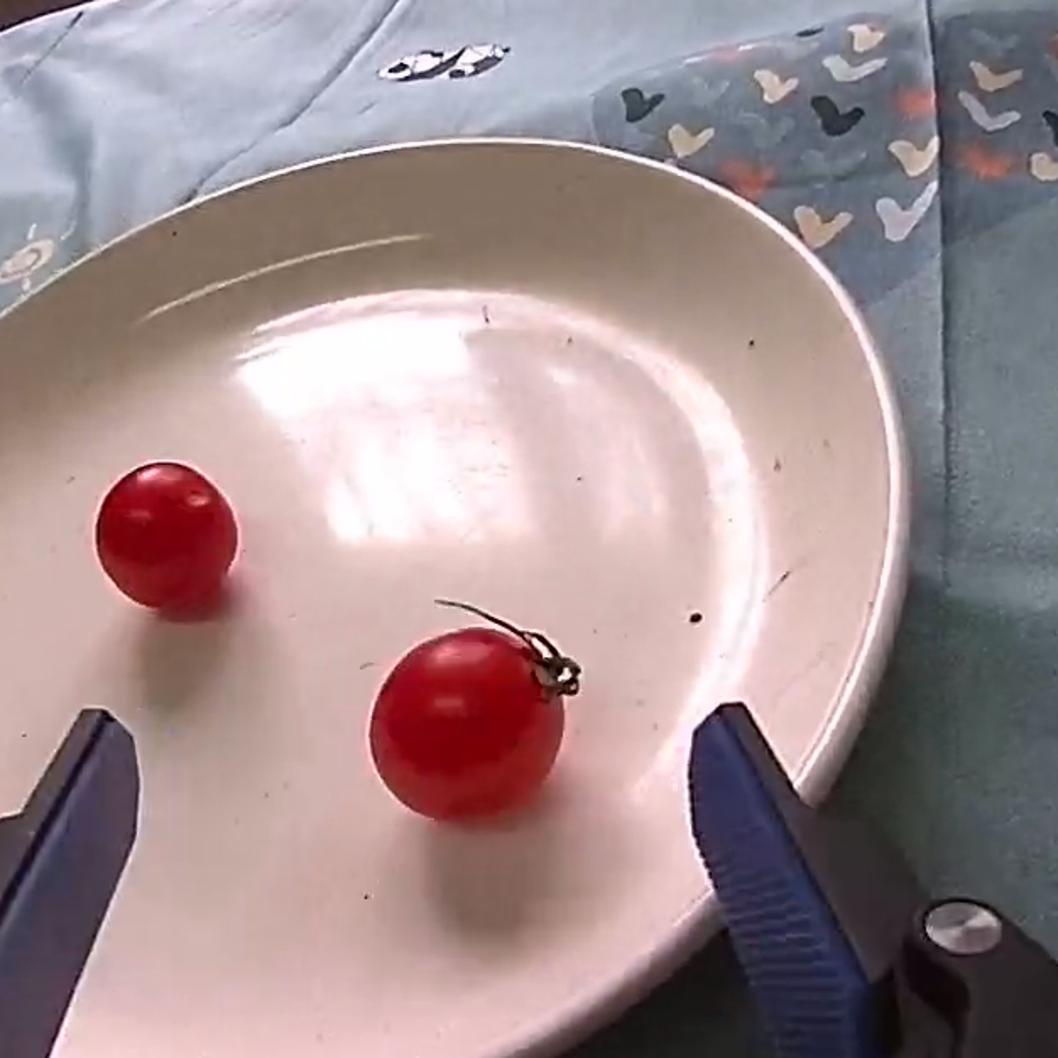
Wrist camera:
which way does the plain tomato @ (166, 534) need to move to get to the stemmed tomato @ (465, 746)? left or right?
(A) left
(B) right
(B) right
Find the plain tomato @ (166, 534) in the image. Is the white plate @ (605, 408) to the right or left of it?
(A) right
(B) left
(A) right
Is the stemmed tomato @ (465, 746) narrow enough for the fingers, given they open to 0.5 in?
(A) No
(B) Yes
(A) No
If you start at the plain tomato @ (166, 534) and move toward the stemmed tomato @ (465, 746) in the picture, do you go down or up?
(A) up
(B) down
(B) down
